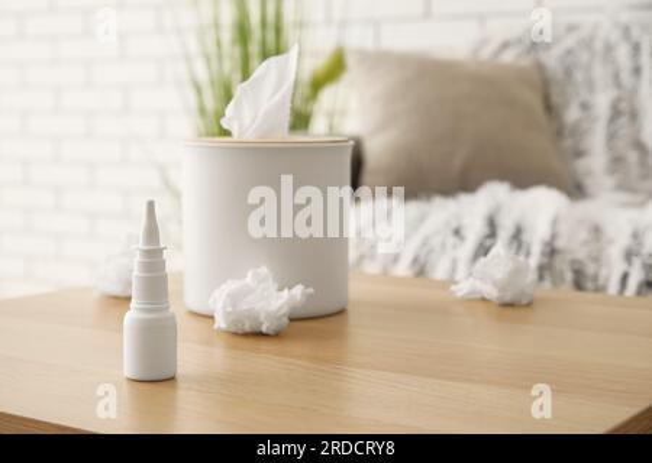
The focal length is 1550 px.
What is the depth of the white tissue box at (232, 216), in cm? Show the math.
Edges: (291, 137), (291, 318)
True span ≈ 12.6 cm
Span in pixels = 318 - 137 = 181 px
Depth = focal length × true span / span in pixels = 1550 × 12.6 / 181 = 107.9 cm
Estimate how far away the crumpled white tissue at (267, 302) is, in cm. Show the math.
Edges: (215, 290), (313, 292)
True span ≈ 6.6 cm
Span in pixels = √((313 - 215)² + (292 - 290)²) = 98 px
Depth = focal length × true span / span in pixels = 1550 × 6.6 / 98 = 104.4 cm
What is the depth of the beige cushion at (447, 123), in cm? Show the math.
Edges: (350, 123), (556, 125)
True span ≈ 25.2 cm
Span in pixels = √((556 - 350)² + (125 - 123)²) = 206 px
Depth = focal length × true span / span in pixels = 1550 × 25.2 / 206 = 189.6 cm
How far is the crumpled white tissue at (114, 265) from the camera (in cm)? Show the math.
Edges: (128, 232), (118, 297)
True span ≈ 4.9 cm
Span in pixels = √((128 - 118)² + (297 - 232)²) = 66 px
Depth = focal length × true span / span in pixels = 1550 × 4.9 / 66 = 115.1 cm
